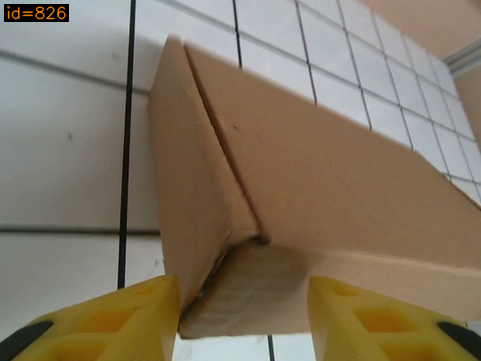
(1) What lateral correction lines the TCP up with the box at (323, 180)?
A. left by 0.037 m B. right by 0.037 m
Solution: B
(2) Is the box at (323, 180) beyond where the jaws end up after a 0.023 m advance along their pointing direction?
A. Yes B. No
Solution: A
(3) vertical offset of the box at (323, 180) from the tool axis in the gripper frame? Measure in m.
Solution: Up by 0.012 m
